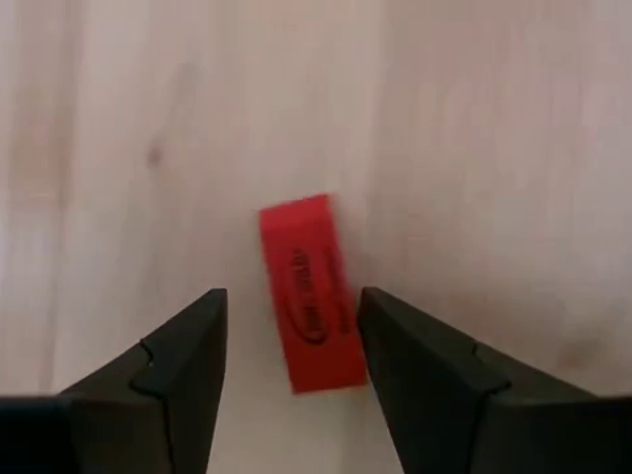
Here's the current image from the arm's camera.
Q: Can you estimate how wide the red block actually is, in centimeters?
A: In reality, the red block is 1.9 centimetres wide.
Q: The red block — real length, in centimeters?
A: Taking its longest dimension, the red block measures about 4.8 centimetres.
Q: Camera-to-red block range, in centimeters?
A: The red block sits 10.8 centimetres from the camera.
